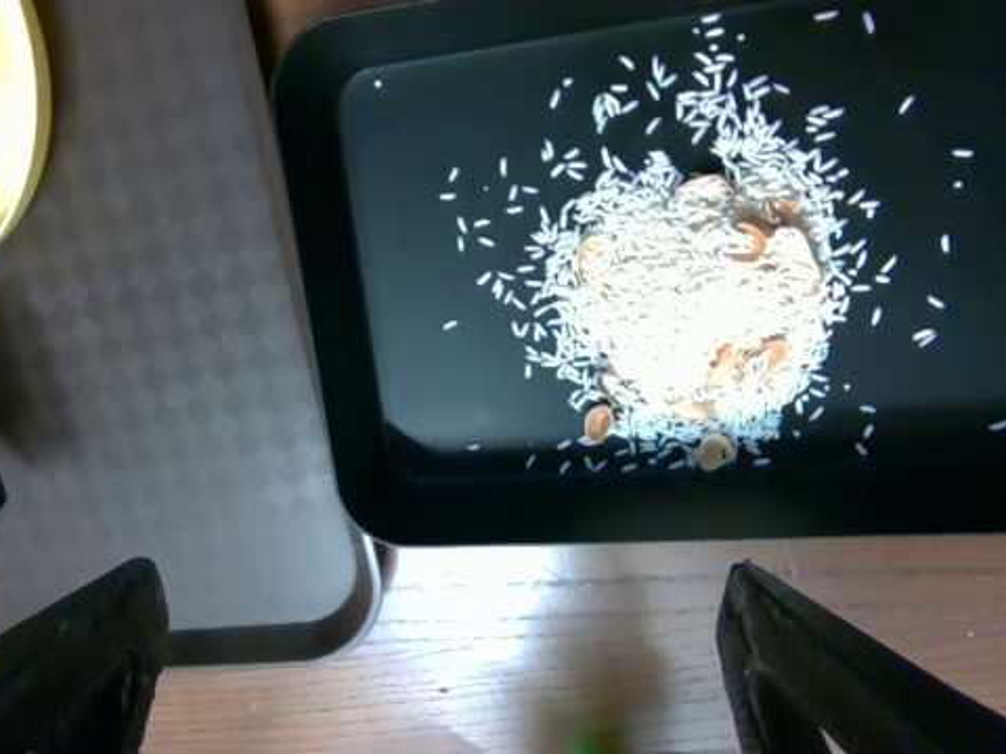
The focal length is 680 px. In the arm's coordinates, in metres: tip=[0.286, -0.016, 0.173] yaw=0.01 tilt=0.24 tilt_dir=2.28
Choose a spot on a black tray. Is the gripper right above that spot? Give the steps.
Black tray: at (413, 84)
Spot straight below the gripper: (508, 350)
Offset right in the picture ≈ -0.037 m
Offset up in the picture ≈ 0.099 m
Picture right, in the arm's axes = (cos(yaw), sin(yaw)) = (cos(0.01), sin(0.01)) = (1.000, 0.010)
Picture up, in the arm's axes = (-sin(yaw), cos(yaw)) = (-0.010, 1.000)
Move = offset right · picture right + offset up · picture up = -0.037 · (1.000, 0.010) + 0.099 · (-0.010, 1.000) = (-0.038, 0.099) m
Target = tip + move = (0.286, -0.016) + (-0.038, 0.099) = (0.248, 0.083) m
Length of the move = √((-0.038)² + 0.099²) = 0.106 m
Lined up (within 0.02 m)? 0.106 ≥ 0.02, so no
